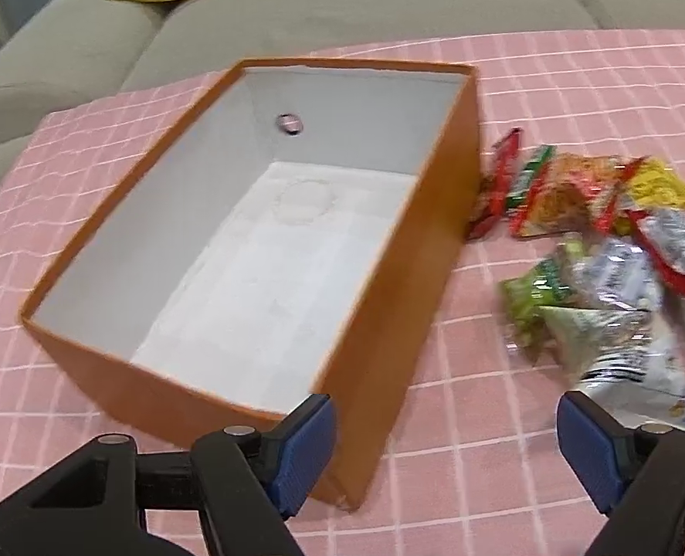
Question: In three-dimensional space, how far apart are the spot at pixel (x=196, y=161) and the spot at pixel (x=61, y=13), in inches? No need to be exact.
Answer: That's roughly 30 inches.

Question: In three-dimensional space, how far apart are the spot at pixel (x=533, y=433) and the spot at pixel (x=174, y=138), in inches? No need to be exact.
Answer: That's roughly 13 inches.

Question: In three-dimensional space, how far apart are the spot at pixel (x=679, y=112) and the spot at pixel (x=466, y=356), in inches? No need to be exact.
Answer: That's roughly 14 inches.

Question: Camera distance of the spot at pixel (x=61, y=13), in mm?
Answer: 915 millimeters from the camera.

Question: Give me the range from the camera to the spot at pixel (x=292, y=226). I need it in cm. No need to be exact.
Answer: The spot at pixel (x=292, y=226) sits about 48 centimeters away.

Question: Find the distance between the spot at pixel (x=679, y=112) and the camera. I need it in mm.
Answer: Its depth is about 485 millimeters.

